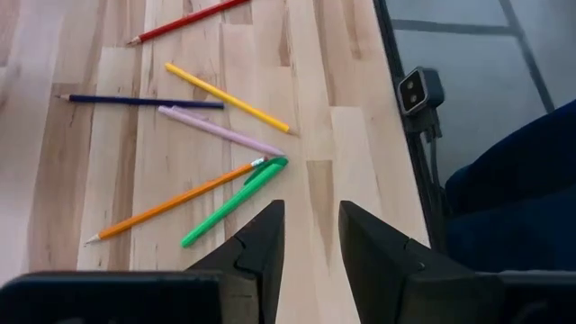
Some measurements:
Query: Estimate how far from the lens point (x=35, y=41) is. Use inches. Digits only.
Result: 12.8
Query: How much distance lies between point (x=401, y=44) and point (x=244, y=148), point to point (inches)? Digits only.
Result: 11.3
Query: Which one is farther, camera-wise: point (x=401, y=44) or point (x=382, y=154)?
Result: point (x=401, y=44)
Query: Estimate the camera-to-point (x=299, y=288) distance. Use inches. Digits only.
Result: 11.8
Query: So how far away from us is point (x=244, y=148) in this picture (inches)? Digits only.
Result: 13.1
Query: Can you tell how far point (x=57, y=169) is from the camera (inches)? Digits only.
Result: 11.3
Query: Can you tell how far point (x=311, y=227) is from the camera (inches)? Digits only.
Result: 12.6
